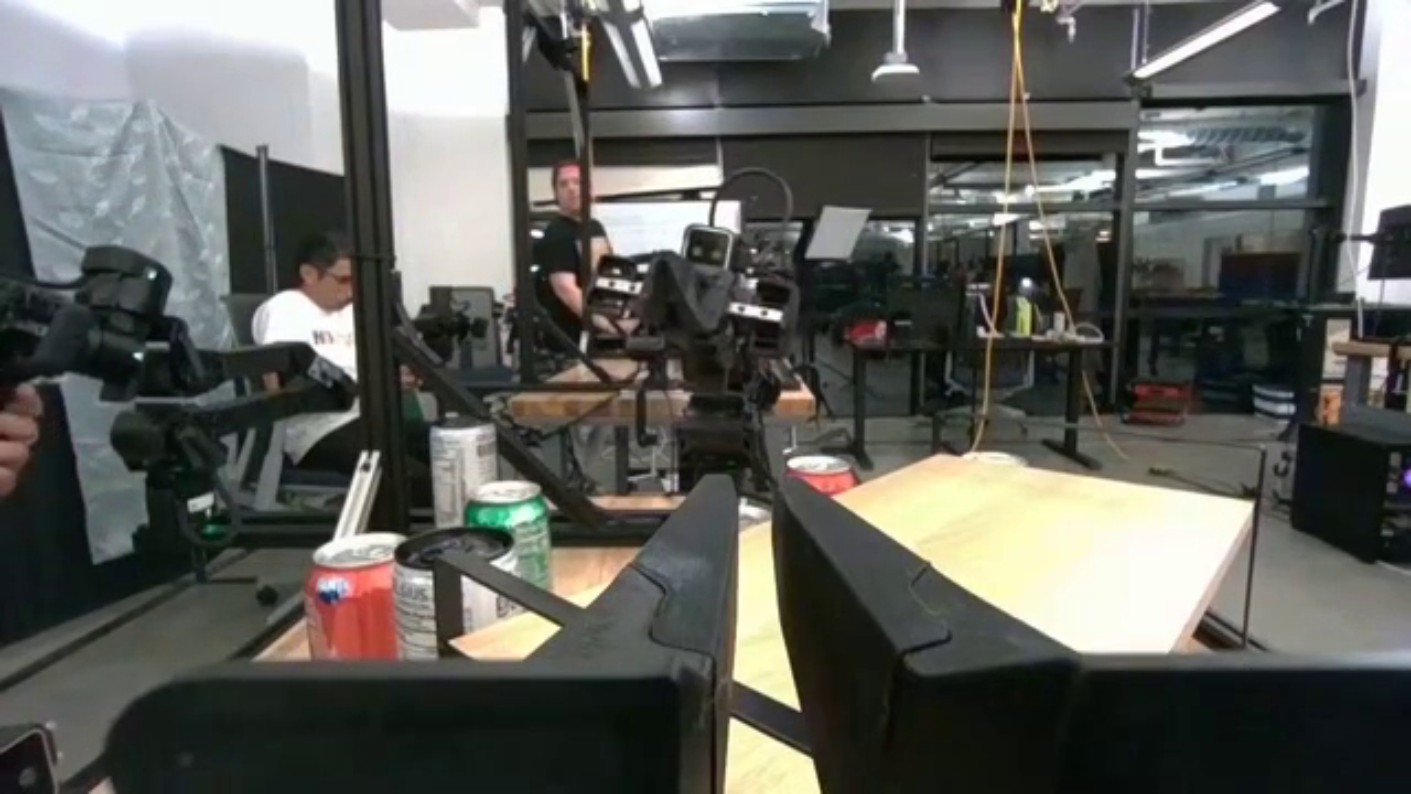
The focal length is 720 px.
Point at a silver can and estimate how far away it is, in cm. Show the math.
Location: (464, 437)
Edges: (433, 470), (497, 470)
Size in pixels = 497 - 433 = 64 px
Actual size ~ 5.5 cm
Depth = focal length * actual size / size in pixels = 720 * 5.5 / 64 = 61.9 cm
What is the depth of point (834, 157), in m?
4.177
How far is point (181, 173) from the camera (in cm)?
274.3
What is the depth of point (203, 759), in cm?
3.8
